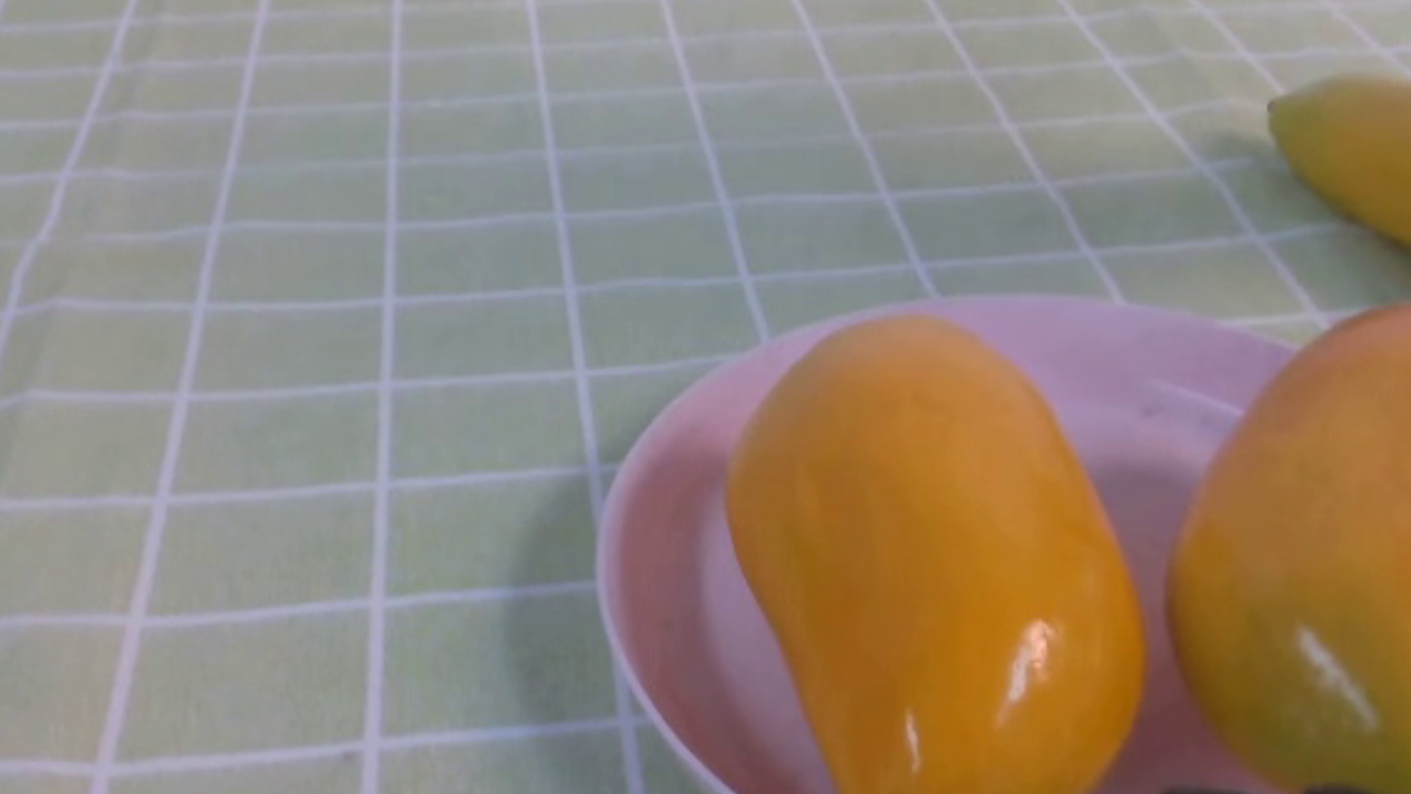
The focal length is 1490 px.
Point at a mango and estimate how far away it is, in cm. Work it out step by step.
Location: (931, 557)
Edge pixels: (779, 645), (1102, 505)
Apparent span = sqrt((1102 - 779)^2 + (645 - 505)^2) = 352 px
Real span ≈ 6.1 cm
Distance from the camera = focal length * real span / apparent span = 1490 * 6.1 / 352 = 25.8 cm
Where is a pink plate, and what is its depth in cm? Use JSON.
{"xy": [1144, 388], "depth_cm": 35.7}
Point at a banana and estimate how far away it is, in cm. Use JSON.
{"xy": [1399, 152], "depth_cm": 40.8}
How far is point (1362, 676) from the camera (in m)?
0.226
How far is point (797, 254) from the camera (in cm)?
42.1
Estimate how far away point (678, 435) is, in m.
0.325
